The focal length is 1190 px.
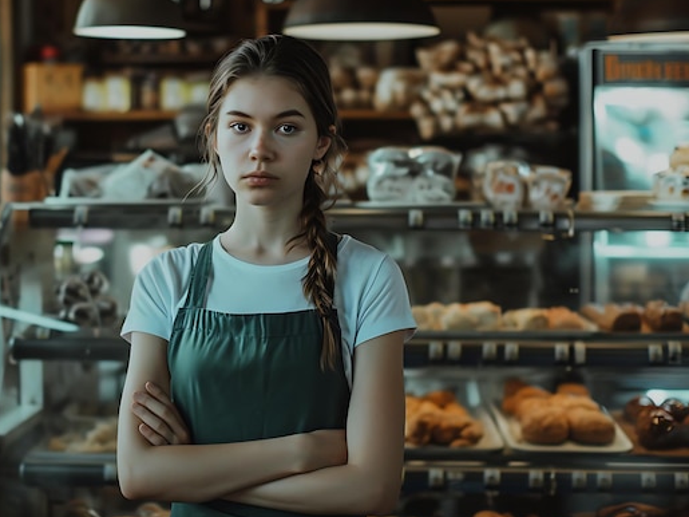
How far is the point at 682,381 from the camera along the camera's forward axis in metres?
2.99

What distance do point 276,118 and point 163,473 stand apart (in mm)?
538

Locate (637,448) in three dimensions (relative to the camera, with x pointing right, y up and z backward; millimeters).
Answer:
(731, -472, -2981)

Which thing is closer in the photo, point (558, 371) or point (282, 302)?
point (282, 302)

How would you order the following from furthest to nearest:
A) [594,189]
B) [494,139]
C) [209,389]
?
[494,139] > [594,189] > [209,389]

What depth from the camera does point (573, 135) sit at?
513 cm

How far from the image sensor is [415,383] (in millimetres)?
3233

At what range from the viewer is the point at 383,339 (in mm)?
1722

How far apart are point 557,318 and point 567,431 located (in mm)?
292

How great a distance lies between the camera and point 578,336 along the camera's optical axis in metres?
2.98

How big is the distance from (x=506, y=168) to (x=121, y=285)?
1.08m

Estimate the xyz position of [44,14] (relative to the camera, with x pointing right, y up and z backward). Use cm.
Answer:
(-151, 123, -593)

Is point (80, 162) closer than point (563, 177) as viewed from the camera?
No

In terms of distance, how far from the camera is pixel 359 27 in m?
3.43

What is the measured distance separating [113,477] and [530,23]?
3.13 m

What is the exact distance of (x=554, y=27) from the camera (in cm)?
535

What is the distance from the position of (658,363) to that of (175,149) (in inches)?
121

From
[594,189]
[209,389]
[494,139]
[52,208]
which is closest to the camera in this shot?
[209,389]

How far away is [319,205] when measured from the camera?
6.03 ft

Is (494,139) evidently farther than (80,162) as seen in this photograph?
Yes

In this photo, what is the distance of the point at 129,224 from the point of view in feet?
10.0

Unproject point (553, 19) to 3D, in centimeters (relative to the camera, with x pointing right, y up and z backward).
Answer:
(94, 107, -535)

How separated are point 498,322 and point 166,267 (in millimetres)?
1466
